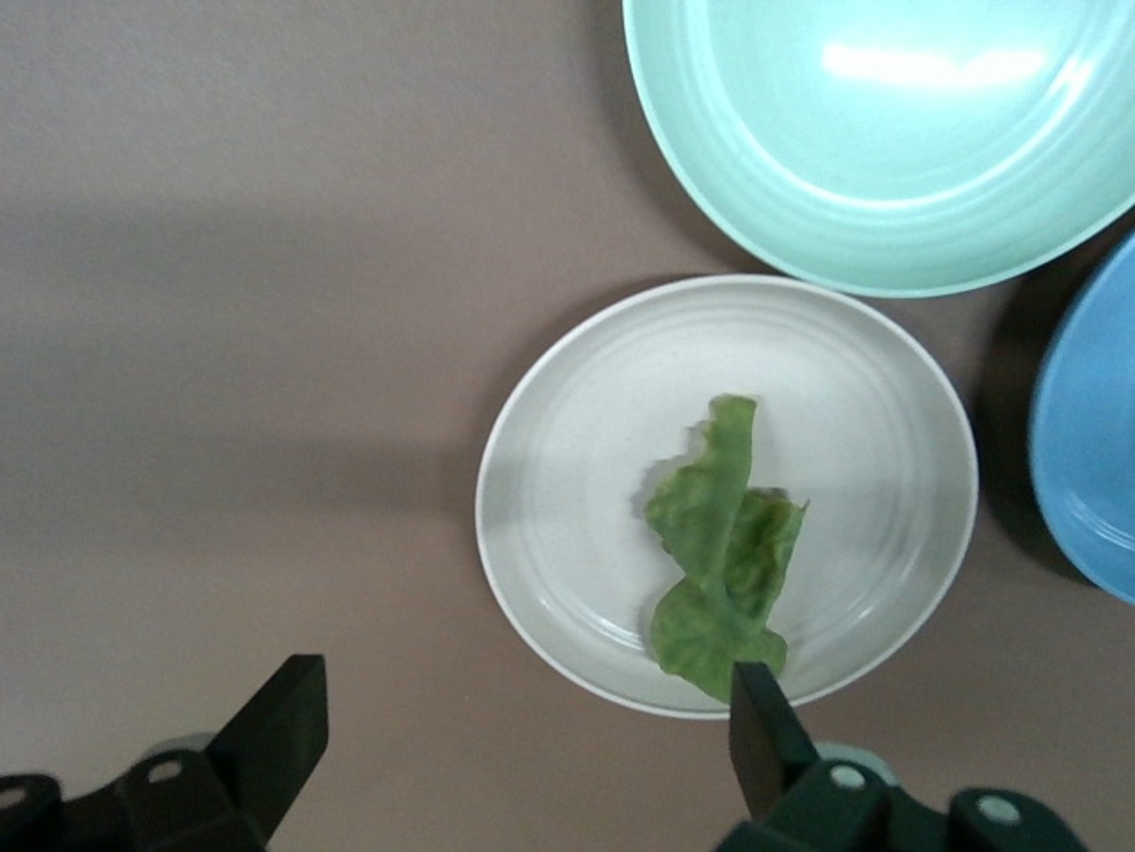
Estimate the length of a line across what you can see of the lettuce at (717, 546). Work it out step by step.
Actual span ≈ 5.0 cm
Opposite edges: (662, 539), (790, 556)
Span in pixels = √((790 - 662)² + (556 - 539)²) = 129 px
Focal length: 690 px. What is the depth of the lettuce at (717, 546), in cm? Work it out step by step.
Distance = focal length × actual span / span in pixels = 690 × 5.0 / 129 = 26.7 cm
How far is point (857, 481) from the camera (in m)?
0.289
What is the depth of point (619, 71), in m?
0.241
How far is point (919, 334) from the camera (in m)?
0.272
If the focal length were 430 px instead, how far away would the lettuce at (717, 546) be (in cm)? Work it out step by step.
Distance = focal length × actual span / span in pixels = 430 × 5.0 / 129 = 16.7 cm
